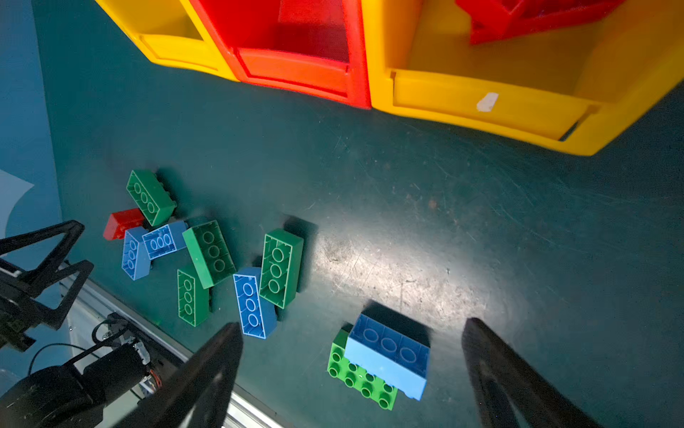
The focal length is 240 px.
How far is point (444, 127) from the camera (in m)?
0.172
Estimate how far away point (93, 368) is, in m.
0.337
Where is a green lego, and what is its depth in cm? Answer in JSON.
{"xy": [347, 372], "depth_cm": 21.7}
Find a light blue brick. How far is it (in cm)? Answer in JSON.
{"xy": [393, 357], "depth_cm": 18.7}
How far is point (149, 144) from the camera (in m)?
0.316
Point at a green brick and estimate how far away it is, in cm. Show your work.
Location: (205, 241)
Edges: (198, 225), (220, 281)
Size in pixels = √((220 − 198)² + (281 − 225)²) = 60 px
True size ≈ 6.4 cm
Depth = focal length × true size ÷ size in pixels = 240 × 6.4 ÷ 60 = 25.6 cm
